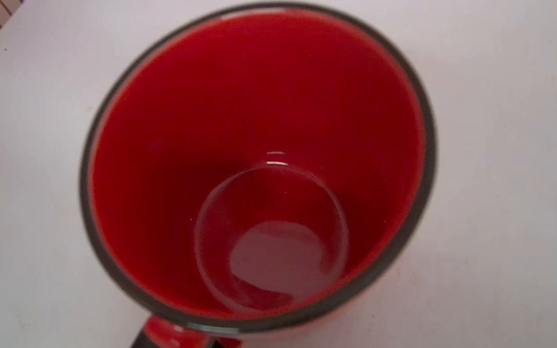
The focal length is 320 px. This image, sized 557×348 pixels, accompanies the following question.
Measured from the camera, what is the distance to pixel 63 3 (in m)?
0.278

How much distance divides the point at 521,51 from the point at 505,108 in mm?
38

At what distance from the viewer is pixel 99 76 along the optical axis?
8.81 inches

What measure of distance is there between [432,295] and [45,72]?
29.4cm

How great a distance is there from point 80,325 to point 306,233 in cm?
12.0

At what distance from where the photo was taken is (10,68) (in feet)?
0.792

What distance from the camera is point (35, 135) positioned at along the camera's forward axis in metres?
0.203

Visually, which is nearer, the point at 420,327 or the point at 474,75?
the point at 420,327

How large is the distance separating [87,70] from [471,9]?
0.857ft

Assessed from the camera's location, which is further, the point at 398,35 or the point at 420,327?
the point at 398,35

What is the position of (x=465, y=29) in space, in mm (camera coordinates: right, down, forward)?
(106, -78, 213)

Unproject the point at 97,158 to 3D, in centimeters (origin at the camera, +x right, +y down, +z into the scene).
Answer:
(-5.3, -0.4, 8.6)

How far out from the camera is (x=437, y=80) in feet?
0.644

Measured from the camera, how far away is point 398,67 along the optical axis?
0.285 ft

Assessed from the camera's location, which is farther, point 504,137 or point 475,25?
point 475,25

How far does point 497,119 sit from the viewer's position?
181 mm

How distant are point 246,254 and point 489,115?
138 millimetres

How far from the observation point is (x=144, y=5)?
260mm

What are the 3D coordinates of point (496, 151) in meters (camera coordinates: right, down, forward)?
(0.100, -0.009, 0.173)

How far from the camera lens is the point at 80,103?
0.213m

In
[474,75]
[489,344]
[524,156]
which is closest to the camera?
[489,344]

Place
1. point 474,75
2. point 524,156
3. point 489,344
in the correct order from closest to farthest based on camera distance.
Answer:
1. point 489,344
2. point 524,156
3. point 474,75
